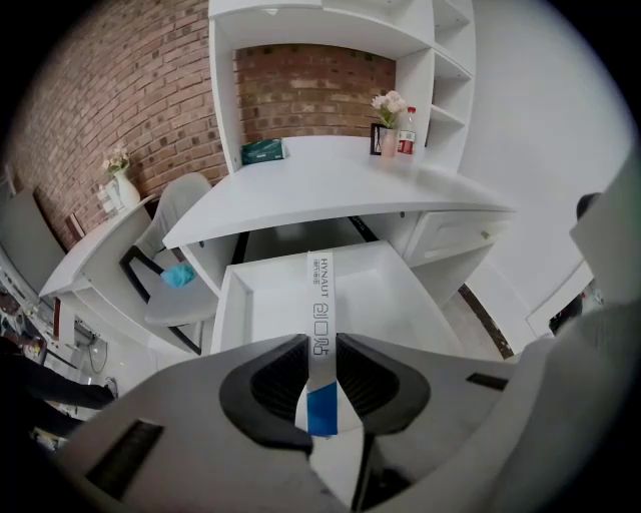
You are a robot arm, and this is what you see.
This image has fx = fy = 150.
[INFO] the open drawer at pixel (410, 301) distance to camera: 251 mm.
[INFO] the thin white box at pixel (321, 297) distance to camera: 109 mm.
[INFO] the surface at (358, 172) distance to camera: 314 mm.
[INFO] the surface at (379, 338) distance to camera: 248 mm.
[INFO] the surface at (400, 288) distance to camera: 278 mm.
[INFO] the surface at (408, 277) distance to camera: 255 mm.
[INFO] depth difference (the surface at (289, 151) farther than the surface at (432, 308)): 380 mm.
